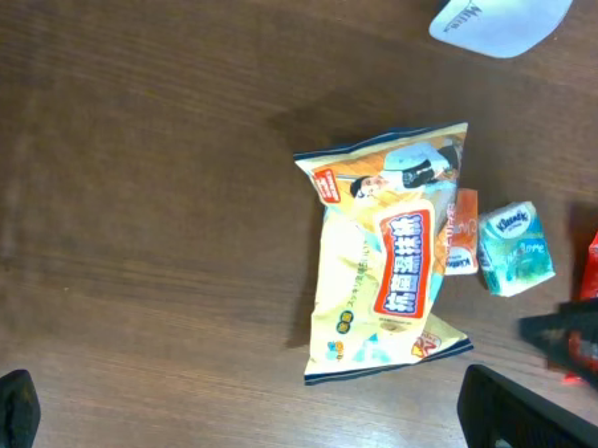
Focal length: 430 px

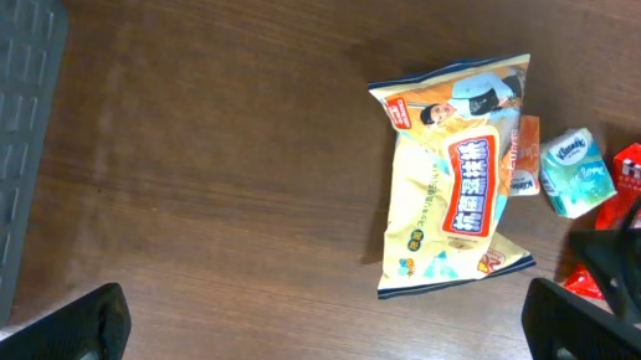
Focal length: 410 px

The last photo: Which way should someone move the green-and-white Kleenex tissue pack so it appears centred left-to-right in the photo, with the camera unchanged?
left

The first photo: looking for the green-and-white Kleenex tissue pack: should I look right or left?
right

